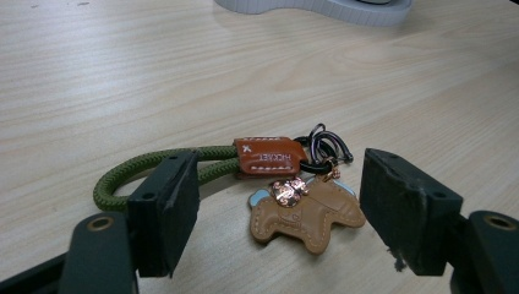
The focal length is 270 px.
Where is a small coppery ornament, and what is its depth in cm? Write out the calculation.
Location: (289, 189)
Endpoints: (274, 195), (308, 189)
Size in the image = sqrt((308 - 274)^2 + (195 - 189)^2) = 35 px
Actual size ≈ 1.8 cm
Distance = focal length * actual size / size in the image = 270 * 1.8 / 35 = 13.9 cm
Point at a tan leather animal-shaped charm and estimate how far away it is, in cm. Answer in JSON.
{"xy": [306, 214], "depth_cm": 12.7}
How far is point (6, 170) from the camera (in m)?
0.122
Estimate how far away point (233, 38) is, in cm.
22.3
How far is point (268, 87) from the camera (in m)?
0.191
